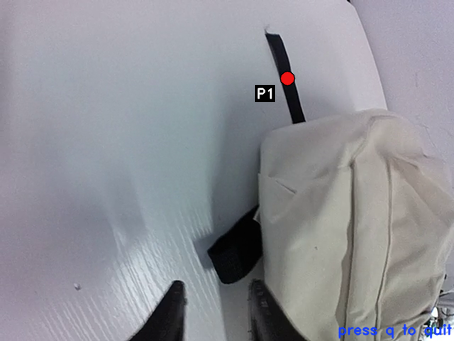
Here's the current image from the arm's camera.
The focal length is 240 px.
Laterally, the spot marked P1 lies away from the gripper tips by seven centimetres right.
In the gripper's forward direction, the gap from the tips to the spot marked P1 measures twenty centimetres.
